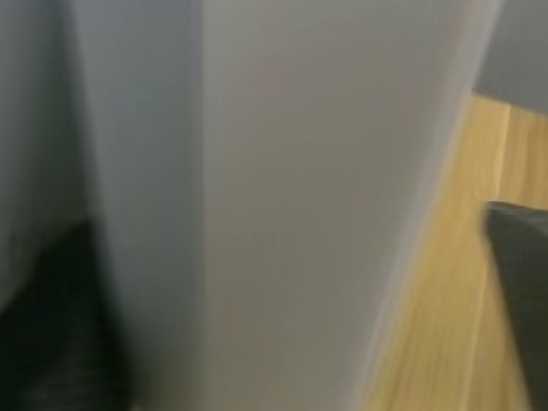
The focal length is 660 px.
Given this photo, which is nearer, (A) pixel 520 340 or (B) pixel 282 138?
(B) pixel 282 138

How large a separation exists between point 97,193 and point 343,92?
0.026 meters

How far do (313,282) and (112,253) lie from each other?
0.020 metres

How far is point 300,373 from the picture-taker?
0.247ft

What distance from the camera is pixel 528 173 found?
1.721ft

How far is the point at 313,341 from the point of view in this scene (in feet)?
0.234

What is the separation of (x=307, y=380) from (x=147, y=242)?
0.026 meters

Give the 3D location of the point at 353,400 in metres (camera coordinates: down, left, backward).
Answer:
(0.024, -0.010, -0.082)

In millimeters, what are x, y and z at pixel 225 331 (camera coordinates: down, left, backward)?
(13, 5, -70)

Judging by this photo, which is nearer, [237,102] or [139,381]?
[237,102]

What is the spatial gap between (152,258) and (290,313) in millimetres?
15

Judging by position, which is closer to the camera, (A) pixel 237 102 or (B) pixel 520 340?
(A) pixel 237 102

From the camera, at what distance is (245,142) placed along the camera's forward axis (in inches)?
2.19

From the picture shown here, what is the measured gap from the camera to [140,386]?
76mm

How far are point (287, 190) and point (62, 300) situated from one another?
0.089 ft

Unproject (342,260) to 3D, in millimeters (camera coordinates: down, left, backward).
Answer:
(5, -7, -64)

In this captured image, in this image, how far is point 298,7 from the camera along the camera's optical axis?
0.163 feet

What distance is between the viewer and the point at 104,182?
61mm

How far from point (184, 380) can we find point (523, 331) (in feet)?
0.141

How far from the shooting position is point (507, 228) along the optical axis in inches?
3.53

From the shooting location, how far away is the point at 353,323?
0.231 feet
